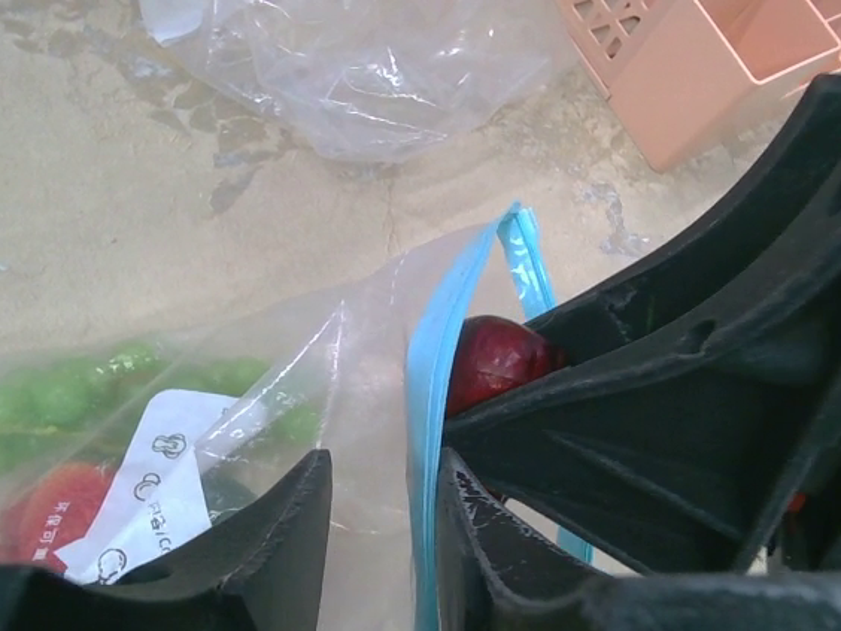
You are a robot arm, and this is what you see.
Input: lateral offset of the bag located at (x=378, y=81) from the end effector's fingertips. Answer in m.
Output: With respect to the gripper tips, the lateral displacement of the bag located at (x=378, y=81) is 0.007 m to the left.
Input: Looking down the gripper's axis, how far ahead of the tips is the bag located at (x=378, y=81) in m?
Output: The forward distance from the fingertips along the approach axis to the bag located at (x=378, y=81) is 0.206 m.
